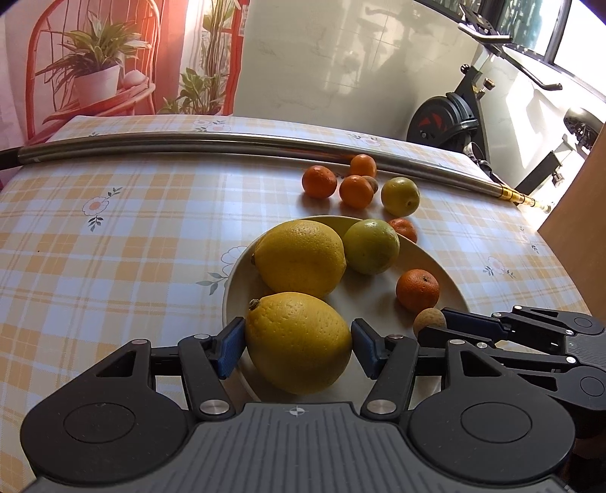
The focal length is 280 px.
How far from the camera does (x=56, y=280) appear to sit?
172 millimetres

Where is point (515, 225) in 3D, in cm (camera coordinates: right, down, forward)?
(39.4, -5.6, 39.9)

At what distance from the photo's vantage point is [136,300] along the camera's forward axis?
183mm

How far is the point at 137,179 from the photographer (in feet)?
0.90

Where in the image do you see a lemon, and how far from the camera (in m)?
(298,341), 0.120 m

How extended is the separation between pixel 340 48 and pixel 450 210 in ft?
3.91

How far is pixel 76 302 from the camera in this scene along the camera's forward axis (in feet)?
0.55

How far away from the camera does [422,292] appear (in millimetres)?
206

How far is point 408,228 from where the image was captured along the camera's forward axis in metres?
0.26

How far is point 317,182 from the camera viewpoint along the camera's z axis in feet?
0.95

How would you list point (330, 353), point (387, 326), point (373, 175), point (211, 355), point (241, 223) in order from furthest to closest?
1. point (373, 175)
2. point (241, 223)
3. point (387, 326)
4. point (330, 353)
5. point (211, 355)

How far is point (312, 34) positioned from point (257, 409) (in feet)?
4.75

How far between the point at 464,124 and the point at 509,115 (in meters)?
0.34

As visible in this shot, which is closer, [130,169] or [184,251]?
[184,251]

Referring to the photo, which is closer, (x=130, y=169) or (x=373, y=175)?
(x=130, y=169)

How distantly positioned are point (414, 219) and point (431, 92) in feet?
4.77

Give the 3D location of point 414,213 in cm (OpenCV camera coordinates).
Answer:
(14.8, -5.5, 33.5)

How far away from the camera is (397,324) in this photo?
21.0cm
